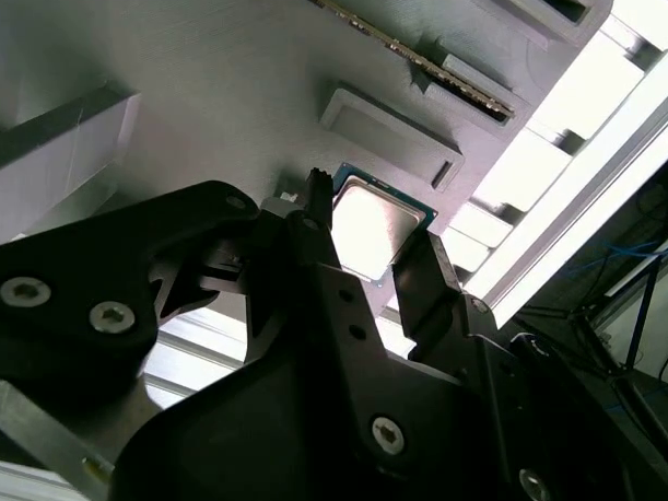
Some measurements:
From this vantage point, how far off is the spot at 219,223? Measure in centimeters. The spot at 219,223 is at a depth of 10.3 cm.
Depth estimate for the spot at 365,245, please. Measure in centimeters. The spot at 365,245 has a depth from the camera of 16.1 cm.
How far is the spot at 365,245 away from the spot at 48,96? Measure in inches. A string stretched from the spot at 365,245 to the spot at 48,96 would measure 5.5 in.
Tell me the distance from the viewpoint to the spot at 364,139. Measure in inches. From where the picture was taken, the spot at 364,139 is about 6.6 in away.
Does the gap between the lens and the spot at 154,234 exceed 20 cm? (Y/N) N
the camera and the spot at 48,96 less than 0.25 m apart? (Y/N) Y
